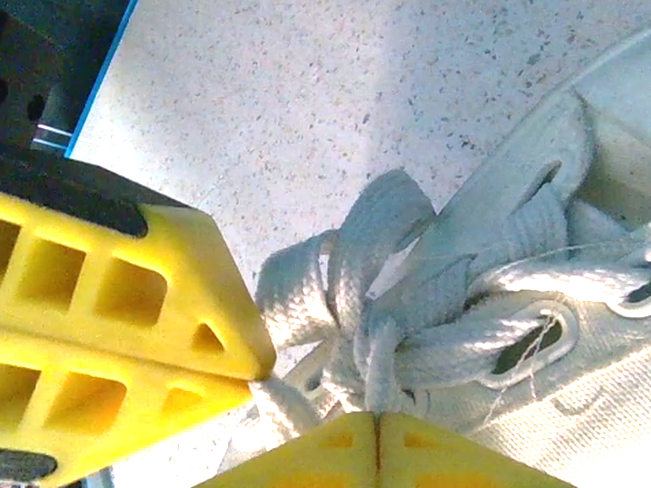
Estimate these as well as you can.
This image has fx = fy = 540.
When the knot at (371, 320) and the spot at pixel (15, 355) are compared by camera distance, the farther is the knot at (371, 320).
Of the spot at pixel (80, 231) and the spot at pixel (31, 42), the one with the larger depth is the spot at pixel (31, 42).
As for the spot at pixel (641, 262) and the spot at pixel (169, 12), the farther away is the spot at pixel (169, 12).
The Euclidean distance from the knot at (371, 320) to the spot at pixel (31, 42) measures 99 millimetres.
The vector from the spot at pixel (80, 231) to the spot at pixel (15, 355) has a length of 22 millimetres.
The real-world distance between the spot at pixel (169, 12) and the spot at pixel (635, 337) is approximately 476 millimetres.
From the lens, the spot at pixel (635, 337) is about 99 millimetres away.
